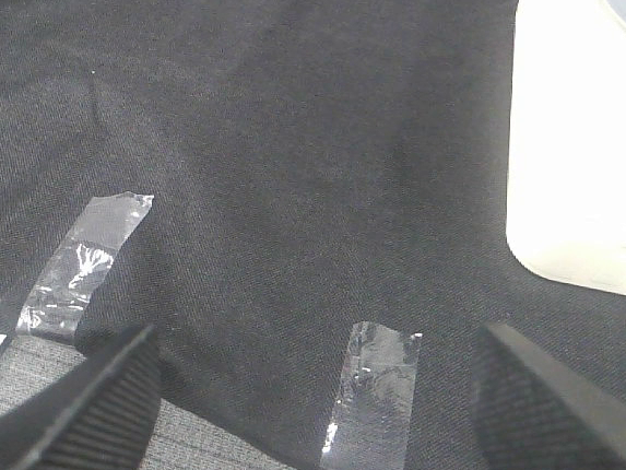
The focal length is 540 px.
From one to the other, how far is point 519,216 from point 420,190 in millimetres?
78

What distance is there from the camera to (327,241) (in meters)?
0.381

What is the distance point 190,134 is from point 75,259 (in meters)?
0.133

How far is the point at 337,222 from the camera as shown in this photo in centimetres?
39.0

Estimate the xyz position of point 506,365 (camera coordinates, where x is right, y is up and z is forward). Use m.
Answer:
(0.036, -0.024, 0.103)

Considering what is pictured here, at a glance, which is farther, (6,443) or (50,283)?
(50,283)

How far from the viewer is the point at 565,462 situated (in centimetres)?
8.4

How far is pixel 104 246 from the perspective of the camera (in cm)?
37.2

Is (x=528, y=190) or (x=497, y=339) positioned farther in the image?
(x=528, y=190)

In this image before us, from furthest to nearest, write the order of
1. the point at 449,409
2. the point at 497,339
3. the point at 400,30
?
the point at 400,30 > the point at 449,409 > the point at 497,339

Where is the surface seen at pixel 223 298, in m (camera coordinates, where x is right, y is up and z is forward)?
(-0.058, -0.041, 0.355)

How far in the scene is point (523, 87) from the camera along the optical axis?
405mm

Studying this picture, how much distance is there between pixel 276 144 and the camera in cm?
43.1

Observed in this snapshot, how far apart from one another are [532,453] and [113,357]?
7.5cm

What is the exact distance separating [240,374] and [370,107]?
0.245m

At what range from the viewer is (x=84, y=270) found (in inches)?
14.18

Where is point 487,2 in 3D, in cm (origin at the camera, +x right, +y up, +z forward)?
(17.2, 22.8, 53.5)

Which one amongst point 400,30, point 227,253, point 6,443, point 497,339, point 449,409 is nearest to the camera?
point 6,443

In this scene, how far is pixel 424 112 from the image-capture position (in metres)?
0.452

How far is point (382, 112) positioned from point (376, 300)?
0.572 ft

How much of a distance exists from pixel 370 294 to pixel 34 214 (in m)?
0.242

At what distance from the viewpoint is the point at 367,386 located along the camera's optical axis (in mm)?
325

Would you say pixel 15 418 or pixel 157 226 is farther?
pixel 157 226
